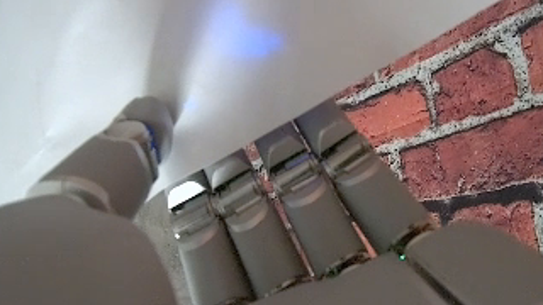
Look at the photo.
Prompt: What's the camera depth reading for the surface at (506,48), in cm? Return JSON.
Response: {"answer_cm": 34.7}

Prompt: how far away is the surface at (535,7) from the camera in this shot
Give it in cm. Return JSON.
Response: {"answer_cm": 32.7}

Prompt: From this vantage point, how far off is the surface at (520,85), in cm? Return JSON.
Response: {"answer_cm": 33.7}

